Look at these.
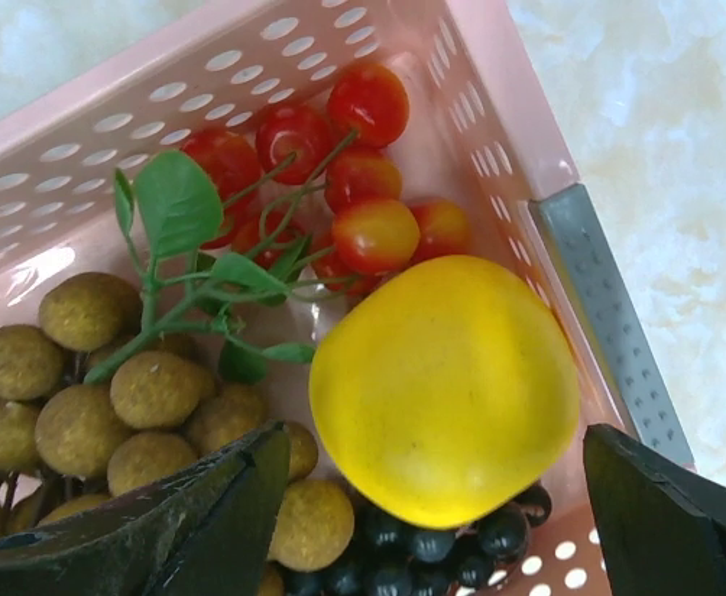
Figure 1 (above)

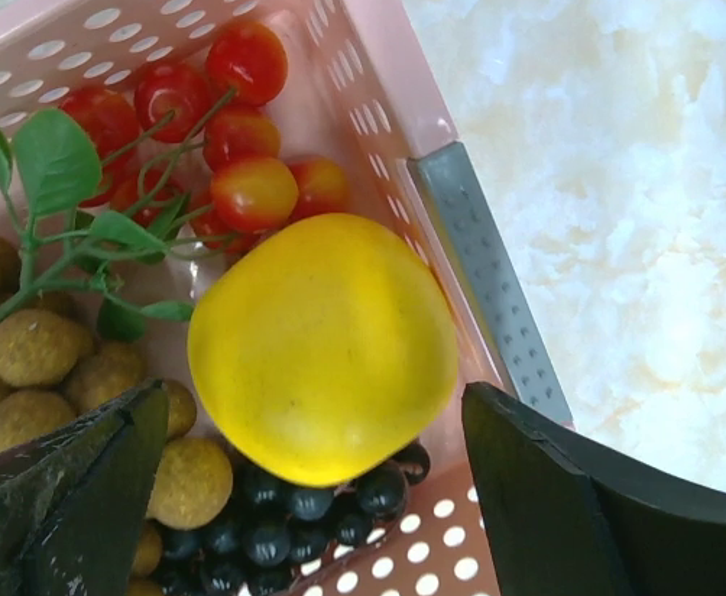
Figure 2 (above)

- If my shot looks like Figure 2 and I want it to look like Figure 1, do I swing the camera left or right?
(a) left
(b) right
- a
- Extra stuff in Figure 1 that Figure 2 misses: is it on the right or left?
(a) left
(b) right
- a
